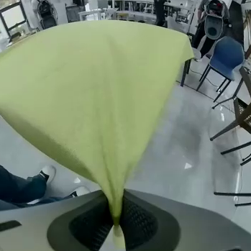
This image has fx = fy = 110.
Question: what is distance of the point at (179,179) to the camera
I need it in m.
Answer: It's 0.869 m away.

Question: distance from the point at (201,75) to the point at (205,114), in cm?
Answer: Roughly 106.1 cm.

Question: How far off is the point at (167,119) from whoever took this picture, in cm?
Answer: Close to 120.9 cm.

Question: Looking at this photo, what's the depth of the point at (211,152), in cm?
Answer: Around 101.3 cm.

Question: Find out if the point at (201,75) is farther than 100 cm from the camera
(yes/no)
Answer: yes

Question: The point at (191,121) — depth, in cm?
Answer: Close to 121.9 cm.

